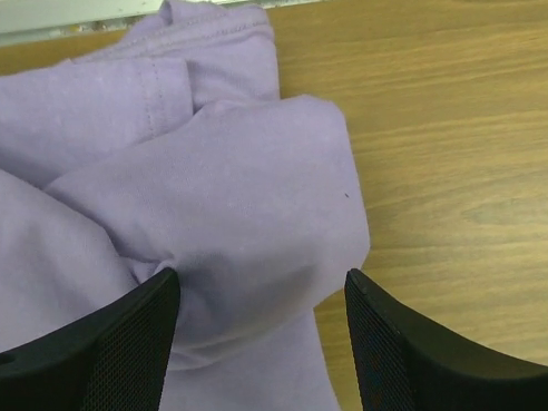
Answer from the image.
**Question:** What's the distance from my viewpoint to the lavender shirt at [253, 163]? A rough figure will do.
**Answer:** Somewhere near 17 cm.

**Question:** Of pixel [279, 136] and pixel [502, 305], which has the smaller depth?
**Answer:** Pixel [279, 136] is in front.

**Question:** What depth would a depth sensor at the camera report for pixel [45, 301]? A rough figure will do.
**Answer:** About 16 cm from the camera.

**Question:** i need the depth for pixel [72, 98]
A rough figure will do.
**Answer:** Its depth is about 18 cm.

